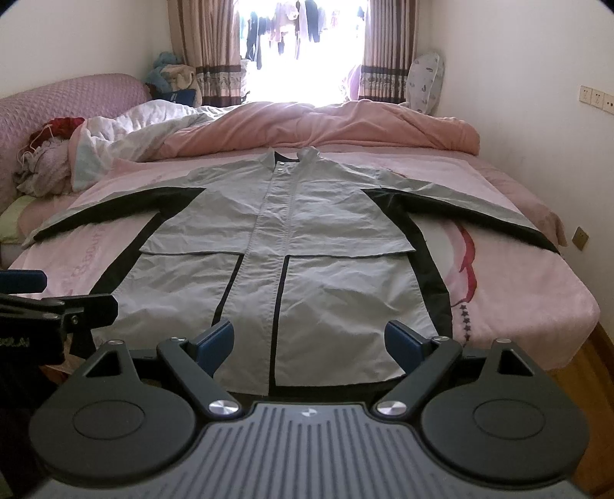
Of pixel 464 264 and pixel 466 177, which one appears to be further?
pixel 466 177

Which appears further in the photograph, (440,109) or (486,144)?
(440,109)

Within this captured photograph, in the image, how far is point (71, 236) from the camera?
1.530 feet

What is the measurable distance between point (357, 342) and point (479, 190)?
650 millimetres

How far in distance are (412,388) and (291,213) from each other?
1.507ft

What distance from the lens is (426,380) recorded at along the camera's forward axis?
0.07 m

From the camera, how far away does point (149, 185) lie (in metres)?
0.68

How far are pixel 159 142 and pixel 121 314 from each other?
2.909 feet

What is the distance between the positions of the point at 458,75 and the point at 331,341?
2.45 meters

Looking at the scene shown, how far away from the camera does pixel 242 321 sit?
295mm

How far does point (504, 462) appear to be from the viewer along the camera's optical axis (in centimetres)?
3.4

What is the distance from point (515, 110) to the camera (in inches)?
46.71

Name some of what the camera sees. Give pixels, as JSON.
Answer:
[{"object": "window", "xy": [303, 46]}]

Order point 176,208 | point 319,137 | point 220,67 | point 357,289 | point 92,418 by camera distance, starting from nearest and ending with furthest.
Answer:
point 92,418, point 357,289, point 176,208, point 319,137, point 220,67

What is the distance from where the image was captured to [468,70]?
5.102 feet

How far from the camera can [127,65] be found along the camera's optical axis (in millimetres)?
1591

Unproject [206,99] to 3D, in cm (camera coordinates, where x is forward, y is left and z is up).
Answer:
(213.9, 93.5, 145.8)

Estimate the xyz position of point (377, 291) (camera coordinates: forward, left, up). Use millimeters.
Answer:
(329, -79, -35)
